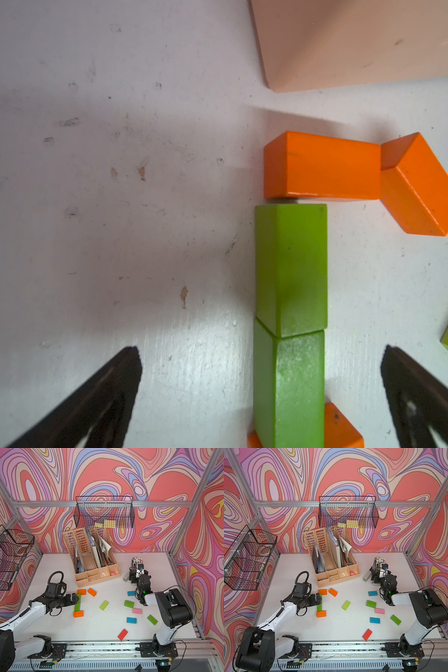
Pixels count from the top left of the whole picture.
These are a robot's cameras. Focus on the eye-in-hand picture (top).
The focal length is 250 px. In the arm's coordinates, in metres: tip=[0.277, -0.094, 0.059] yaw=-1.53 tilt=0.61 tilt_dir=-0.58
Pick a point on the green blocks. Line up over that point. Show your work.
Green blocks: at (290, 267)
Going straight down, the gripper lands at: (226, 318)
Error right in the picture ~ 0.024 m
Error up in the picture ~ 0.030 m
Picture right, in the arm's axes = (cos(yaw), sin(yaw)) = (cos(-1.53), sin(-1.53)) = (0.041, -0.999)
Picture up, in the arm's axes = (-sin(yaw), cos(yaw)) = (0.999, 0.041)
Move = error right * picture right + error up * picture up = 0.024 * (0.041, -0.999) + 0.030 * (0.999, 0.041) = (0.031, -0.023) m
Goal = tip + move = (0.277, -0.094) + (0.031, -0.023) = (0.308, -0.117) m
Distance to move = sqrt(0.031**2 + (-0.023)**2) = 0.039 m
Lined up before moving (within 0.02 m)? 0.039 >= 0.02, so no
